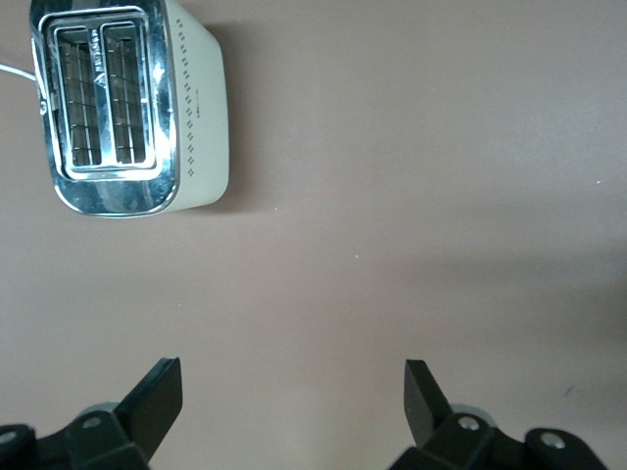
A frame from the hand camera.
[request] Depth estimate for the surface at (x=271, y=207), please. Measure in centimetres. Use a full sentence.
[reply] The surface at (x=271, y=207) sits 56.9 centimetres from the camera.
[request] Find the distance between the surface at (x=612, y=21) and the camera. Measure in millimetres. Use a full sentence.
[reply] The surface at (x=612, y=21) is at a depth of 475 millimetres.
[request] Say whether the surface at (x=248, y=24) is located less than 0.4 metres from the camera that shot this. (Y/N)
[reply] N
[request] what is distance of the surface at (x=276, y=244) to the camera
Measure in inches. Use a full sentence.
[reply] The surface at (x=276, y=244) has a depth from the camera of 22.7 inches.
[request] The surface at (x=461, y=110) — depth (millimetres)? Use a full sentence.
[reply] The camera is separated from the surface at (x=461, y=110) by 514 millimetres.
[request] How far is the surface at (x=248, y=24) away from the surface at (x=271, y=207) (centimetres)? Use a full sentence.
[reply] The straight-line distance between the surface at (x=248, y=24) and the surface at (x=271, y=207) is 25.9 centimetres.
